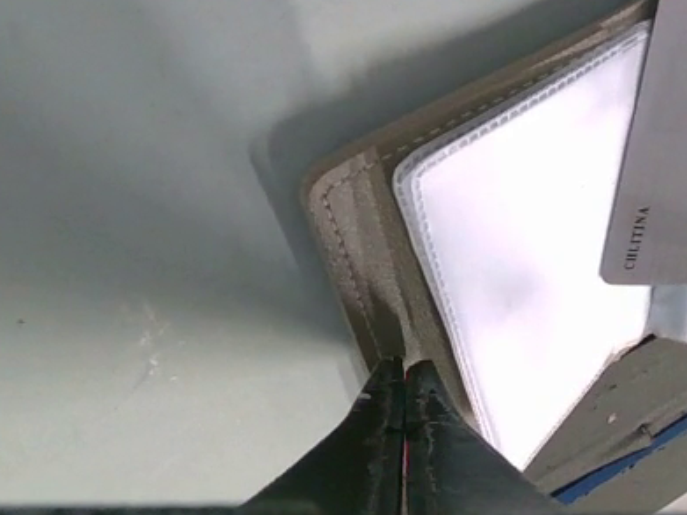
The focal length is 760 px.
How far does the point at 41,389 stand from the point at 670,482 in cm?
23.6

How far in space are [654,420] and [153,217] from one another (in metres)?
0.187

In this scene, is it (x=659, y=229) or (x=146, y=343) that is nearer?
(x=146, y=343)

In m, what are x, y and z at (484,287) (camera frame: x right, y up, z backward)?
(0.027, -0.006, -0.142)

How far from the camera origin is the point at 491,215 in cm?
13.3

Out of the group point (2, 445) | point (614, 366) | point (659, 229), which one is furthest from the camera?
point (614, 366)

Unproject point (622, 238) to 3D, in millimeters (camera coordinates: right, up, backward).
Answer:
(59, 4, -155)

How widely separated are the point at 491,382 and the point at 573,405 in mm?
46

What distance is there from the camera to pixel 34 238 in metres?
0.107

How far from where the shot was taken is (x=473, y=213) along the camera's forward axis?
13.0 centimetres

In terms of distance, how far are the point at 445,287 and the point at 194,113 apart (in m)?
0.055

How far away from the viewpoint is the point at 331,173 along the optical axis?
0.119 metres

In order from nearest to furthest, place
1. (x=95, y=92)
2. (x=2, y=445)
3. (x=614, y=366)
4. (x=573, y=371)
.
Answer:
(x=95, y=92)
(x=2, y=445)
(x=573, y=371)
(x=614, y=366)

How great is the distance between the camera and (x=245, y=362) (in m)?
0.140

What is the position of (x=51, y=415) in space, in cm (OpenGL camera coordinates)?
(-4.7, -2.6, -12.6)

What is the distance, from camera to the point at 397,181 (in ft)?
0.397

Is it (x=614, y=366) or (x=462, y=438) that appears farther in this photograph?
(x=614, y=366)

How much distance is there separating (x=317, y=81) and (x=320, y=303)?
1.72 inches

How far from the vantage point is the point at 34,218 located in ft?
0.346

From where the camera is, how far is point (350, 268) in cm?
13.0

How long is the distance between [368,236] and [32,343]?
0.177 feet

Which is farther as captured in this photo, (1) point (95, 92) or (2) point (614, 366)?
(2) point (614, 366)

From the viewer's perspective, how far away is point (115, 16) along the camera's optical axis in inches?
3.73
